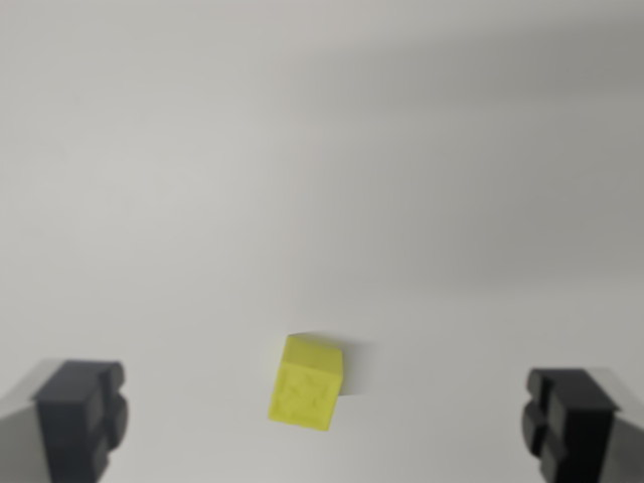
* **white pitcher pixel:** not in this picture
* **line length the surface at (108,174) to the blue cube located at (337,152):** can't see any blue cube
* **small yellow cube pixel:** (306,383)
